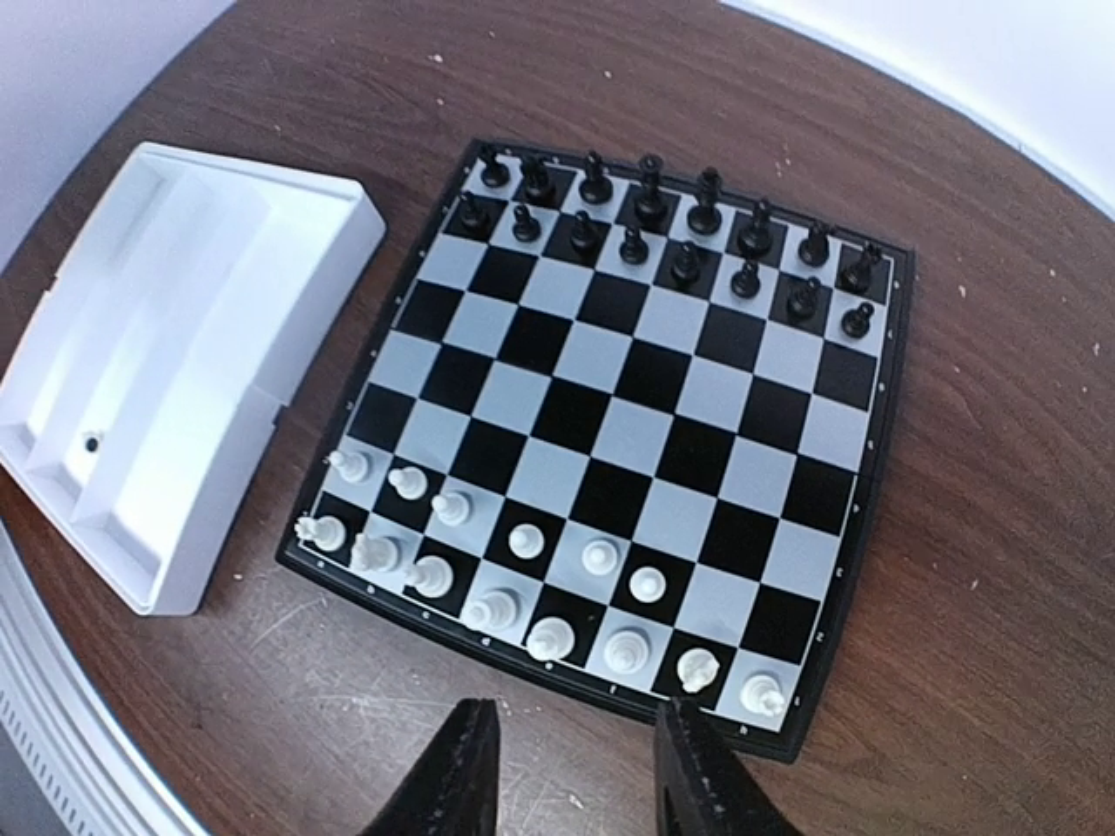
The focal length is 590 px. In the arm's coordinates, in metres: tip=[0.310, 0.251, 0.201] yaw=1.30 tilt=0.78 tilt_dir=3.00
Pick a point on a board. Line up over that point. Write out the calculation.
Board: pixel (694, 425)
Where the gripper would land: (622, 665)
Error right in the picture ~ 0.039 m
Error up in the picture ~ 0.110 m
Picture right, in the arm's axes = (cos(yaw), sin(yaw)) = (cos(1.30), sin(1.30)) = (0.267, 0.964)
Picture up, in the arm's axes = (-sin(yaw), cos(yaw)) = (-0.964, 0.267)
Move = error right * picture right + error up * picture up = 0.039 * (0.267, 0.964) + 0.110 * (-0.964, 0.267) = (-0.096, 0.067) m
New position = tip + move = (0.310, 0.251) + (-0.096, 0.067) = (0.214, 0.318) m
Length of the move = sqrt((-0.096)**2 + 0.067**2) = 0.117 m
Already lined up (within 0.02 m)? 0.117 >= 0.02, so no
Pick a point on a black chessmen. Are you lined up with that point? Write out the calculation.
Black chessmen: pixel (594, 187)
Where the gripper would land: (622, 665)
Error right in the picture ~ -0.003 m
Error up in the picture ~ 0.248 m
Picture right, in the arm's axes = (cos(yaw), sin(yaw)) = (cos(1.30), sin(1.30)) = (0.267, 0.964)
Picture up, in the arm's axes = (-sin(yaw), cos(yaw)) = (-0.964, 0.267)
Move = error right * picture right + error up * picture up = -0.003 * (0.267, 0.964) + 0.248 * (-0.964, 0.267) = (-0.240, 0.063) m
New position = tip + move = (0.310, 0.251) + (-0.240, 0.063) = (0.070, 0.314) m
Length of the move = sqrt((-0.240)**2 + 0.063**2) = 0.248 m
Lined up (within 0.02 m)? 0.248 >= 0.02, so no
